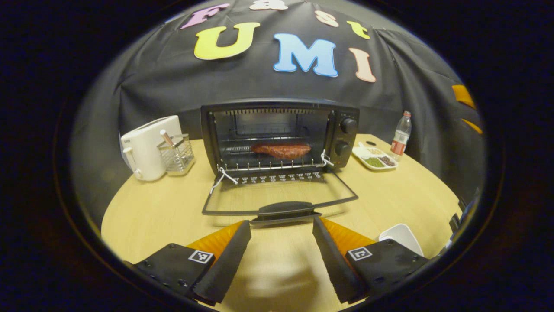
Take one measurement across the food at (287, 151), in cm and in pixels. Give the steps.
Actual size: about 13.4 cm
Edges: (253, 152), (309, 151)
Size in pixels = sqrt((309 - 253)^2 + (152 - 151)^2) = 56 px
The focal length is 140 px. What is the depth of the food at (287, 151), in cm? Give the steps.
Distance = focal length * actual size / size in pixels = 140 * 13.4 / 56 = 33.5 cm
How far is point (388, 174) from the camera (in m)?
0.34
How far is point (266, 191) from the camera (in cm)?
30.3
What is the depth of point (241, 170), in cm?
32.6
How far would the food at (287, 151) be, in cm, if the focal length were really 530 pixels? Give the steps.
Distance = focal length * actual size / size in pixels = 530 * 13.4 / 56 = 126.8 cm
